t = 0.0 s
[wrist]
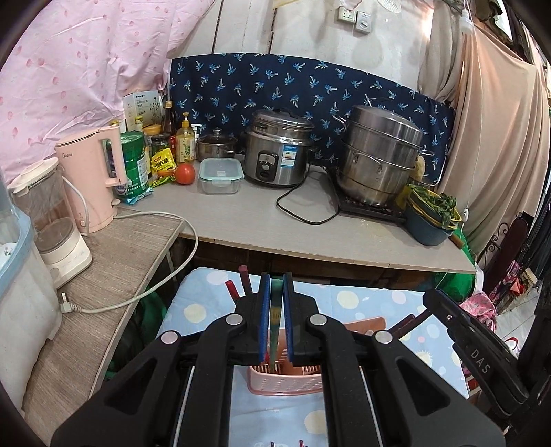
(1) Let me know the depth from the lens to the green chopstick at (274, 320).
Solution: 11.6 centimeters
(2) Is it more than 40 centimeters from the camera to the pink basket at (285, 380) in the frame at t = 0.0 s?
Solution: no
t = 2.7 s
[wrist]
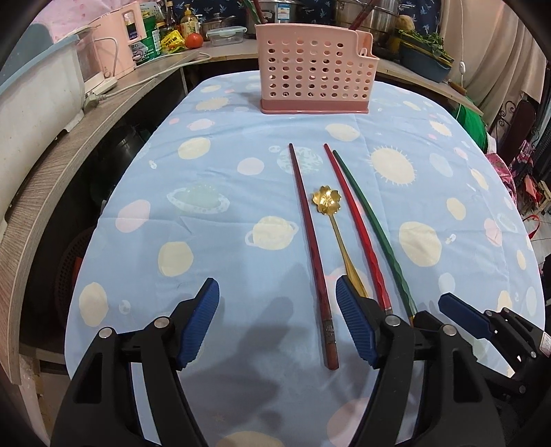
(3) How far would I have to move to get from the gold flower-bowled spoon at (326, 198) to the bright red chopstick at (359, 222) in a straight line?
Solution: 3.7 centimeters
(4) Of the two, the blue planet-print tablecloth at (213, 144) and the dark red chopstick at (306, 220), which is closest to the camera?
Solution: the dark red chopstick
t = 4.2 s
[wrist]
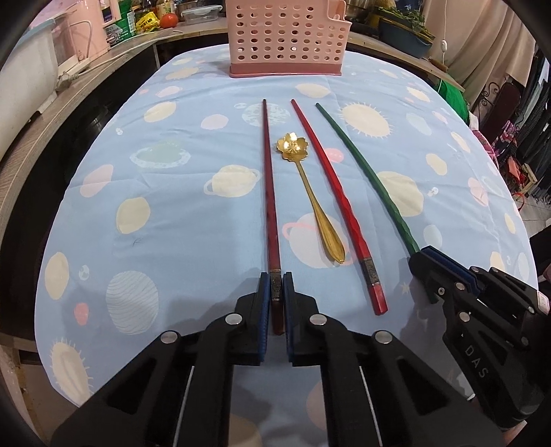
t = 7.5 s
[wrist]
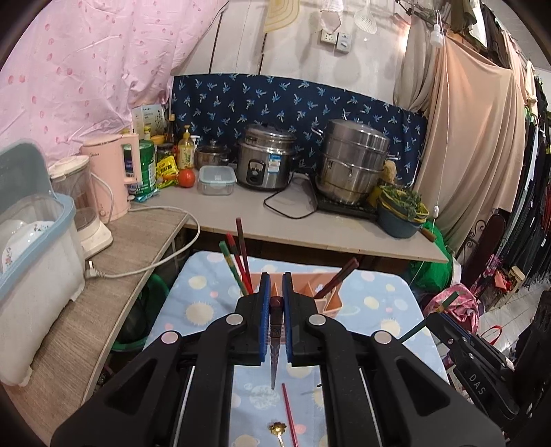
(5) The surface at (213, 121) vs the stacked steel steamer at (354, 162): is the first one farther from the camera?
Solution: yes
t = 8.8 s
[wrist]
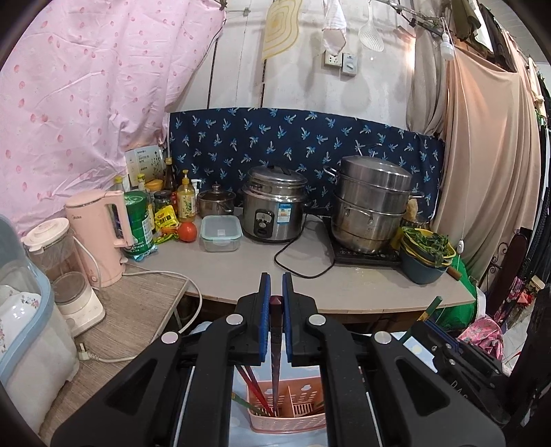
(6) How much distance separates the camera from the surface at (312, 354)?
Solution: 6.5 centimeters
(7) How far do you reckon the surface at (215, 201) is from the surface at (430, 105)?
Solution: 121.9 centimeters
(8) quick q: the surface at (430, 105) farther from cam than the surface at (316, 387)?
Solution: yes
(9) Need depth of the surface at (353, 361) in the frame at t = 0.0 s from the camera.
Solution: 5.5 centimeters
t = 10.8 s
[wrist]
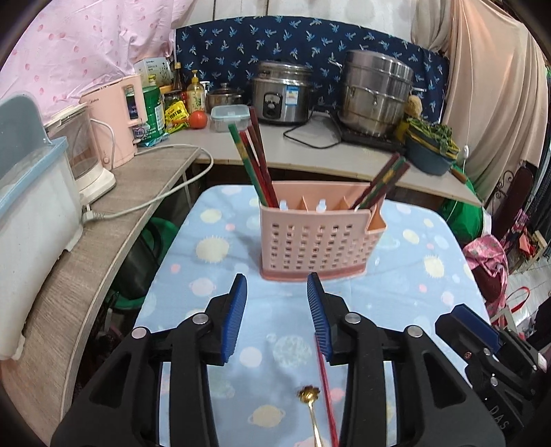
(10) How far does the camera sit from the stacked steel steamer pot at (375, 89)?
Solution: 55.5 centimeters
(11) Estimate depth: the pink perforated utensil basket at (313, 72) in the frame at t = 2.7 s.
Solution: 24.2 centimeters
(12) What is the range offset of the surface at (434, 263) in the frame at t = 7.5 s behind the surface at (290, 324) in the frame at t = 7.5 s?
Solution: 74.6 centimeters
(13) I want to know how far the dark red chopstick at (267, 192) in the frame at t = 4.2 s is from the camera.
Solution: 15.9 centimeters
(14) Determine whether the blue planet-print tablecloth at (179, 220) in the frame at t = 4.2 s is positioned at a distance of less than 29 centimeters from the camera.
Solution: yes
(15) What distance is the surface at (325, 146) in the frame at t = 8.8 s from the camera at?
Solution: 91.6 centimeters
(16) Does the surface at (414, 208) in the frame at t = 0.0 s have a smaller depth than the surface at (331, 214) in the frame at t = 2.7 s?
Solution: no
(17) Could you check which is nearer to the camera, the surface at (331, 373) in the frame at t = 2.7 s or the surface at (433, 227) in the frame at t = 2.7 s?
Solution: the surface at (331, 373) in the frame at t = 2.7 s
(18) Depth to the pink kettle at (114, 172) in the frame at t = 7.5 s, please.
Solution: 46.1 centimeters
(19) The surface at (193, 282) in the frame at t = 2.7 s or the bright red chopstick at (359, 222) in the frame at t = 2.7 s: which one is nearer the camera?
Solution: the surface at (193, 282) in the frame at t = 2.7 s
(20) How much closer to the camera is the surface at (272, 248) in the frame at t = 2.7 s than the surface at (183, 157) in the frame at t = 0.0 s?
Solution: 61.0 centimeters
